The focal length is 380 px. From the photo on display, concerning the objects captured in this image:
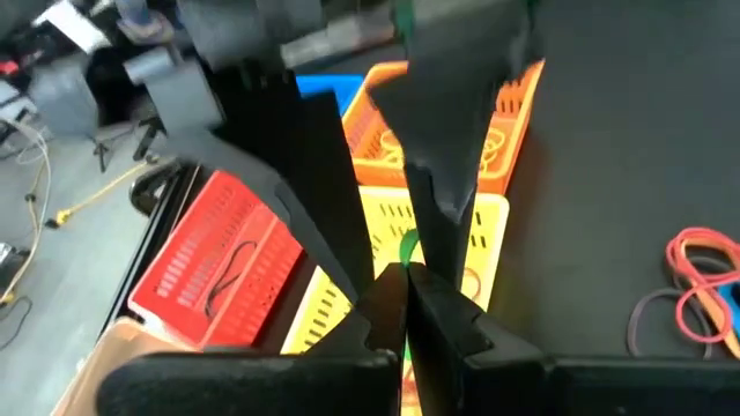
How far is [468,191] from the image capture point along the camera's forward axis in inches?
3.89

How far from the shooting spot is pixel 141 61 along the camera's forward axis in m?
0.10

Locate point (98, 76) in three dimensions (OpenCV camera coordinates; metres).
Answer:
(-0.073, -0.036, 0.099)

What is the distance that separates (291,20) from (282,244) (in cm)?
24.2

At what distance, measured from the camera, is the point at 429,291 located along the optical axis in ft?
0.27

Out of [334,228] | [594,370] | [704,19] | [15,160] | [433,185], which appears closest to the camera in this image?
[594,370]

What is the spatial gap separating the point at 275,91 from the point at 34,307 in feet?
8.90

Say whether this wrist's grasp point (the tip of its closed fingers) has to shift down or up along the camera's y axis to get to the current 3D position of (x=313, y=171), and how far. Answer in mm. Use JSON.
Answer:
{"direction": "up", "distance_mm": 32}

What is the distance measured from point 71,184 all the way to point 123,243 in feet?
3.62

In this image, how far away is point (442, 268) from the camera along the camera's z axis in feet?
0.35

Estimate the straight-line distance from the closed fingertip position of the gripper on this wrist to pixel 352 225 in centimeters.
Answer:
2.9

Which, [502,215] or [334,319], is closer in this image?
[502,215]

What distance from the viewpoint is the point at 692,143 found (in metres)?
0.25

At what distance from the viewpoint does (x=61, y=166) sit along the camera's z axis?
2888 millimetres

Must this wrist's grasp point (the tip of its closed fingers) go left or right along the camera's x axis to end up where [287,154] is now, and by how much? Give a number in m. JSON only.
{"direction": "left", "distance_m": 0.035}

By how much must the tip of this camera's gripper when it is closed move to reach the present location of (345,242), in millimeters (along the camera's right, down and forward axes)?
(-19, -9, 13)

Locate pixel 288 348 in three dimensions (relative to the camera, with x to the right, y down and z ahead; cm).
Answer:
(-5.2, 8.3, 22.7)

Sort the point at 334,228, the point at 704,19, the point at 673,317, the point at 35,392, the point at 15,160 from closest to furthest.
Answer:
1. the point at 334,228
2. the point at 673,317
3. the point at 704,19
4. the point at 35,392
5. the point at 15,160

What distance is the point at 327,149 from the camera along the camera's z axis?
0.407 feet

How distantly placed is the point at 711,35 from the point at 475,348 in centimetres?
36.3

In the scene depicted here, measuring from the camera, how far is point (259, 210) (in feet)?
1.28

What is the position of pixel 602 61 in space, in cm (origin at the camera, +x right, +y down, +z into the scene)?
(19.2, -12.6, 31.1)

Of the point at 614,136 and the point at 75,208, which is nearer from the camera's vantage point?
the point at 614,136

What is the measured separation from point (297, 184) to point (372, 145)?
24.9 cm

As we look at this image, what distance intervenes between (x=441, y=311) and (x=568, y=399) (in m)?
0.04

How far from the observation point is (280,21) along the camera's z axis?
85 millimetres

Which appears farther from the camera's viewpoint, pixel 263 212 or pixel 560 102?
pixel 263 212
